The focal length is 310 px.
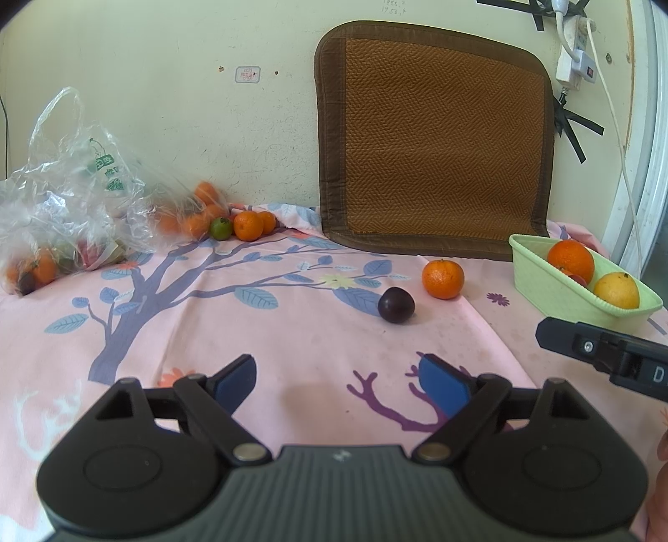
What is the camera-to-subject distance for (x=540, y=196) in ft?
1.43

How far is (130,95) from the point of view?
0.31m

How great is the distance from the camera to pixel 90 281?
0.24 m

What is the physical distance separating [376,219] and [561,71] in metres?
0.42

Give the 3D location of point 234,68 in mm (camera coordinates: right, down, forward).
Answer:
(-144, -295, 325)

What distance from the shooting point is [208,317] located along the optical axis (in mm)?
218

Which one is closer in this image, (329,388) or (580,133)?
(329,388)

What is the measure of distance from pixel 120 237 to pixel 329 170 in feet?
0.93

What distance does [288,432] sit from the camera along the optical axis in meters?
0.15

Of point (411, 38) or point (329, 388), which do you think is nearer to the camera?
point (329, 388)

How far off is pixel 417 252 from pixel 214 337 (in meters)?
0.27

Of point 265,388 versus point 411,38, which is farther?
point 411,38

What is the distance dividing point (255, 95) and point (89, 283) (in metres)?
0.31

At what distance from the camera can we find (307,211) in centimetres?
40.9

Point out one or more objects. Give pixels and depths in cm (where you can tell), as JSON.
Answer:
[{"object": "pink tree-print cloth", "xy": [251, 334], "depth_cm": 20.9}, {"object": "clear plastic bag", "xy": [67, 200]}, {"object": "green fruit", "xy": [220, 228], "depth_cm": 35.2}, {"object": "woven brown mat", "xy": [434, 142], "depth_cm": 39.2}]

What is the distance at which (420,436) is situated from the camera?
0.15 m

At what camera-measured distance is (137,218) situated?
0.913ft

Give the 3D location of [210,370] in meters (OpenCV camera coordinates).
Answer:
(-0.080, 0.051, 0.174)
